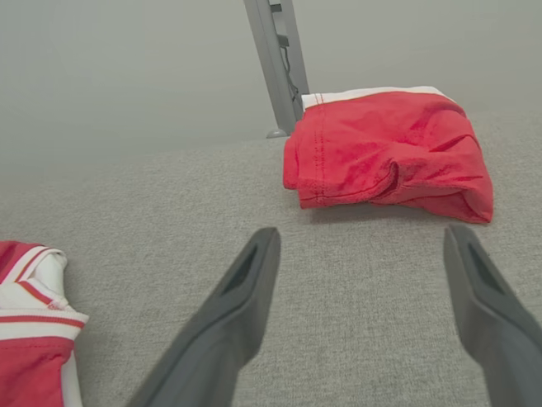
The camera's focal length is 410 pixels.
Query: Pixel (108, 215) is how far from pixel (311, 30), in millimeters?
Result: 437
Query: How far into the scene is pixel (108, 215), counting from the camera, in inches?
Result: 14.0
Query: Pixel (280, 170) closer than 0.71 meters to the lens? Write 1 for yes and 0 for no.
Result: 1
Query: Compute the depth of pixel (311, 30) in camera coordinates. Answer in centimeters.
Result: 63.4
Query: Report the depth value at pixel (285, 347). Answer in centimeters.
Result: 20.8
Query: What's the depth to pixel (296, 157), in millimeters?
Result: 295
